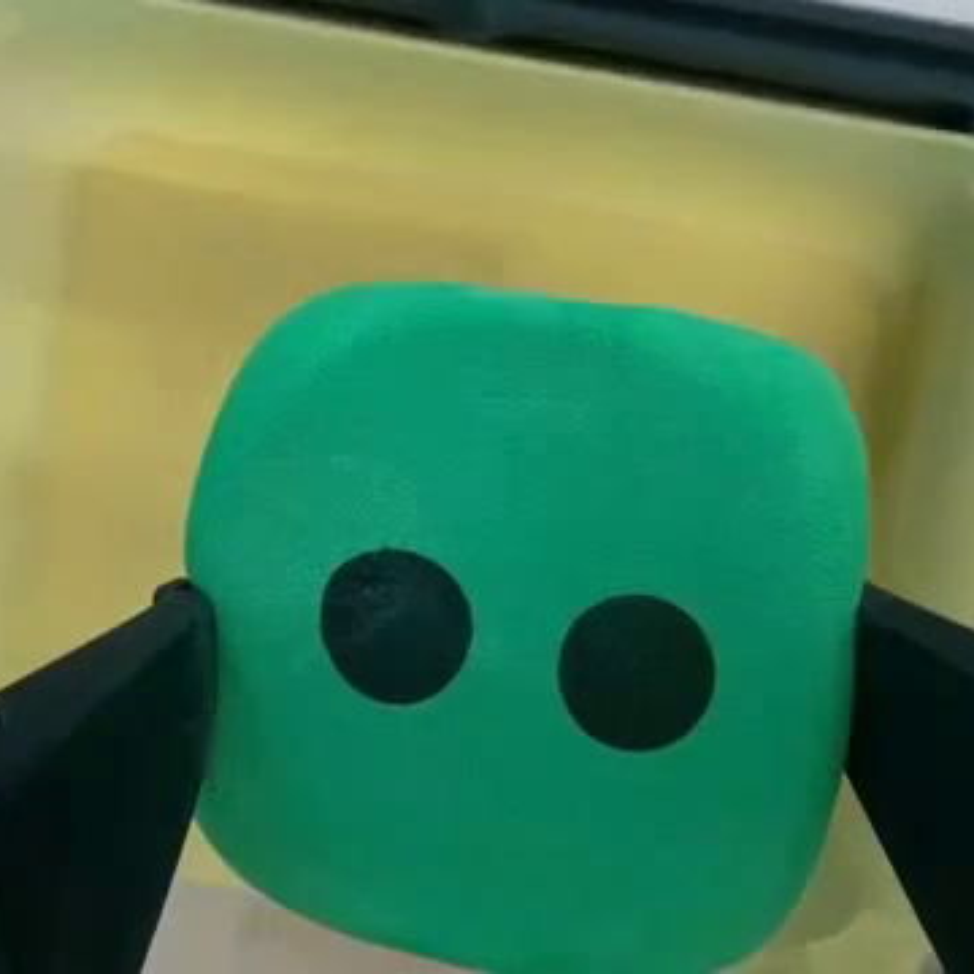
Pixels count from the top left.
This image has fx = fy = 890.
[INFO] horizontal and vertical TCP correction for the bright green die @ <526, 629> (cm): left by 0.3 / up by 0.6
